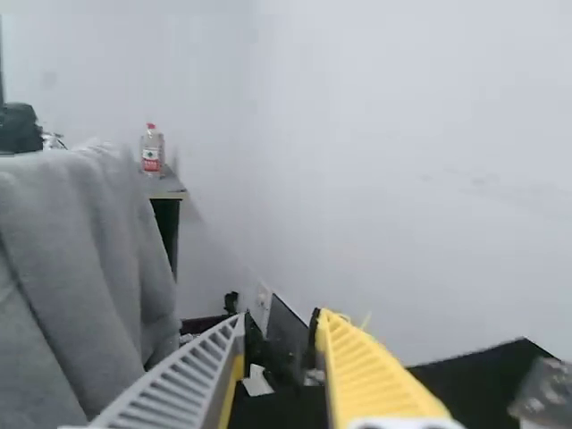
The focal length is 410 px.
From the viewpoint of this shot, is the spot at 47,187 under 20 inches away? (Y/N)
Y

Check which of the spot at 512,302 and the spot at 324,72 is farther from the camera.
the spot at 324,72

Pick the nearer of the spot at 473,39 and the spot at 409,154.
the spot at 473,39

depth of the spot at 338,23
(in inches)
roughly 42.7 inches

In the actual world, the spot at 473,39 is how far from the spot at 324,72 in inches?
roughly 18.2 inches

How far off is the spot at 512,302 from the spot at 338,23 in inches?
roughly 31.3 inches

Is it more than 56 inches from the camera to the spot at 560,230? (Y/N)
N

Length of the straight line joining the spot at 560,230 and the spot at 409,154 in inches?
roughly 13.3 inches

